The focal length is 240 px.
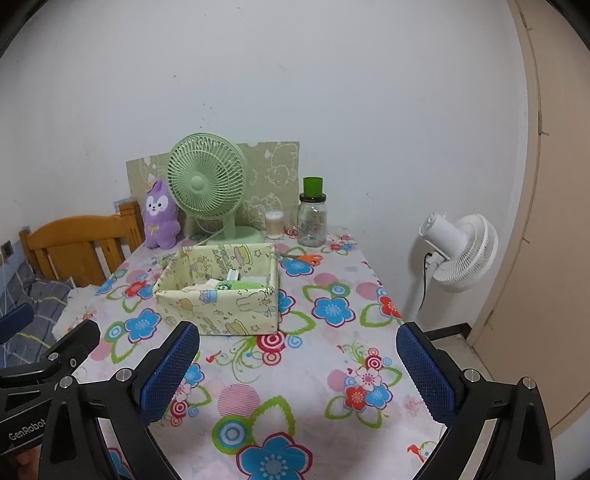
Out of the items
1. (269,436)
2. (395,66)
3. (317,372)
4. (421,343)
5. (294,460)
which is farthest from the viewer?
(395,66)

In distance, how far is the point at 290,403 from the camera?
0.840 feet

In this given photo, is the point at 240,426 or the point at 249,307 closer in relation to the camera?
the point at 240,426

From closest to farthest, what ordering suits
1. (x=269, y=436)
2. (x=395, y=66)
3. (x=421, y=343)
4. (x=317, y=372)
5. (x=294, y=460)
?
1. (x=421, y=343)
2. (x=294, y=460)
3. (x=269, y=436)
4. (x=317, y=372)
5. (x=395, y=66)

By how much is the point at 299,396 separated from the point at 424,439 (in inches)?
7.08

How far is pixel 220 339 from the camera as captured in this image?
359mm

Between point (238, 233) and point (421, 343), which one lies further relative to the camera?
point (238, 233)

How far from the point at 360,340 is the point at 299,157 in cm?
54.8

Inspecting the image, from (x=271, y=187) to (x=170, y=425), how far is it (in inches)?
26.37

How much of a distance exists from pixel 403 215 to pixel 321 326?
58.8 cm

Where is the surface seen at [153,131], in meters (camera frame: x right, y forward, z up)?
(-0.456, 0.616, 0.361)

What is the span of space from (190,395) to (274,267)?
24.1cm

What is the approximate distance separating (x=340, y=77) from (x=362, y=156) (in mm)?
267

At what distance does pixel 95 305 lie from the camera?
1.323 feet

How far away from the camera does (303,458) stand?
183mm

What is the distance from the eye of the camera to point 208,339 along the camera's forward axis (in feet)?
1.17

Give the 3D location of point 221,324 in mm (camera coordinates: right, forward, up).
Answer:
(-116, 346, -131)

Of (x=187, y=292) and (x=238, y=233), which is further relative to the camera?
(x=238, y=233)

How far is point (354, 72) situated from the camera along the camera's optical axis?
0.59 m

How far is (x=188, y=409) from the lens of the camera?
233mm

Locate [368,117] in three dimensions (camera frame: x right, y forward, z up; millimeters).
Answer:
(227, 654, 387)

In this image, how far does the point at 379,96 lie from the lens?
623 millimetres

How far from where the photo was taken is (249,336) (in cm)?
36.7
